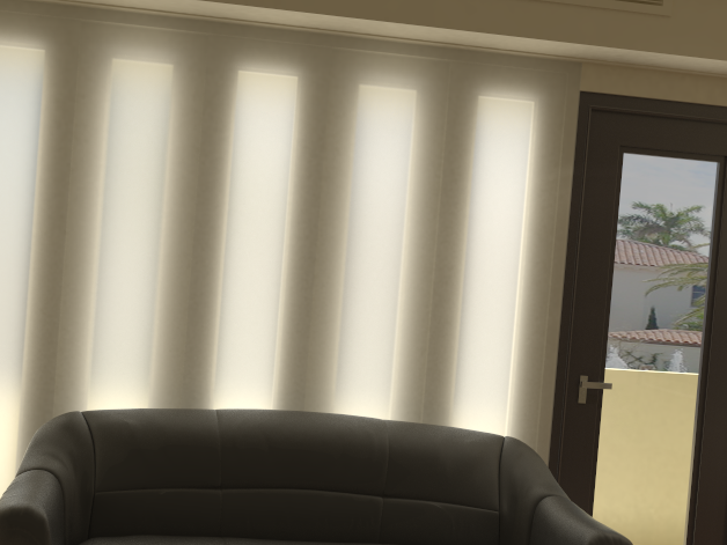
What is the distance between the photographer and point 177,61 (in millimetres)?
4480

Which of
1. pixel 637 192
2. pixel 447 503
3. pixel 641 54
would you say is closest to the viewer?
pixel 447 503

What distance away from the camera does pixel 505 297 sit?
15.7 ft

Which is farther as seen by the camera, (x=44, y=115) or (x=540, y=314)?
(x=540, y=314)

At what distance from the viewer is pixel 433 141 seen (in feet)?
15.5

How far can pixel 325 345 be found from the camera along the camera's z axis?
4614mm

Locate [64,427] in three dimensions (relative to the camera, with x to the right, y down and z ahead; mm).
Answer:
(-1224, 634, 4107)

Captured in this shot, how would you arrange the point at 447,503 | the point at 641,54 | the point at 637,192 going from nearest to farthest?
the point at 447,503 < the point at 641,54 < the point at 637,192

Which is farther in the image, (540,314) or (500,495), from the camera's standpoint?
(540,314)

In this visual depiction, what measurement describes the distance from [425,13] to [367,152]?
650 mm

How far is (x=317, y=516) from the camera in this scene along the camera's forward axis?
4.15 metres

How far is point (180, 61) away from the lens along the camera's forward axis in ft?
14.7

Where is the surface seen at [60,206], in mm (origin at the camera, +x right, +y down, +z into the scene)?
(-1309, -286, 4373)

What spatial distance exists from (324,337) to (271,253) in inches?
17.5

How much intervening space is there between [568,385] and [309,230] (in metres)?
1.44

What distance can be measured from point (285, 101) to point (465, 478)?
182 cm

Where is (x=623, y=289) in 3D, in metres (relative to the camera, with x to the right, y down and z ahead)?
(1.23, 0.09, 4.99)

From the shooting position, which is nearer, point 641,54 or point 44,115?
point 44,115

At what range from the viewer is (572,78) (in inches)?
191

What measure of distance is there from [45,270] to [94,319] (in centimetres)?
30

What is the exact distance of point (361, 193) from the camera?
4.65m

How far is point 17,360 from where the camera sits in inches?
171

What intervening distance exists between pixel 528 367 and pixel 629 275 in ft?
2.22
